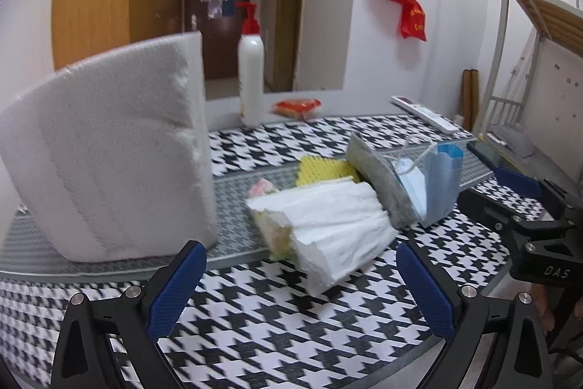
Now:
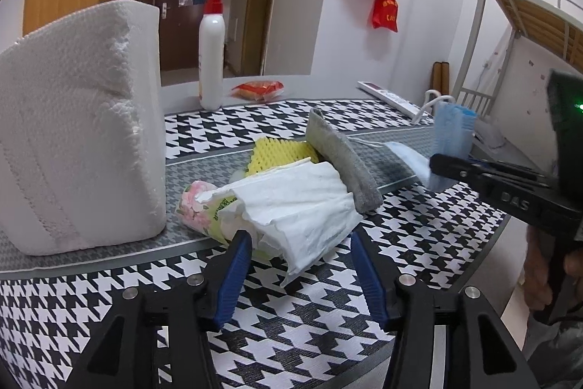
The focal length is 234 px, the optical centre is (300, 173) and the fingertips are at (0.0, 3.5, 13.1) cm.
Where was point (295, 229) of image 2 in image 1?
[331, 248]
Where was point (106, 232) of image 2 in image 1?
[160, 244]
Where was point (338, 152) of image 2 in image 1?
[377, 172]
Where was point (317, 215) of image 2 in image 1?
[351, 235]
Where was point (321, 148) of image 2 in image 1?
[360, 167]
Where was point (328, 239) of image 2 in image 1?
[364, 254]
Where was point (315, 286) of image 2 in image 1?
[354, 294]
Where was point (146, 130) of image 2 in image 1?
[202, 154]
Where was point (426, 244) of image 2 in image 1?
[454, 257]
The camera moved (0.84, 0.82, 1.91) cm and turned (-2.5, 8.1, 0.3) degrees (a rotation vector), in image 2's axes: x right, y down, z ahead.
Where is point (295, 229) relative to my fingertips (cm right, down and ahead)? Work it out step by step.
Same point in image 1: (331, 248)
Lens distortion: too large to triangulate
Depth by eye ≈ 11.6 cm
Right of the camera = (x - centre x) * depth / focal length = (295 - 300) * 11.6 / 234 = -0.2 cm
Down from the camera = (y - centre y) * depth / focal length = (229 - 173) * 11.6 / 234 = 2.8 cm
Offset = (right, down, depth) - fingertips = (-0.2, 2.8, 11.6) - (0.0, 3.5, 13.1) = (-0.2, -0.7, -1.5) cm
Would closing now pinch that exact spot? maybe
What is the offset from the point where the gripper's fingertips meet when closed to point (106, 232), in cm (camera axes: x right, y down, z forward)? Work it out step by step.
Same point in image 1: (160, 244)
Lens distortion: too large to triangulate
Depth by eye ≈ 12.1 cm
Right of the camera ≈ -14.0 cm
Down from the camera ≈ 4.2 cm
Offset = (right, down, depth) - fingertips = (-14.0, 4.2, 12.1) - (0.0, 3.5, 13.1) = (-14.0, 0.7, -1.0) cm
Would closing now pinch that exact spot? no
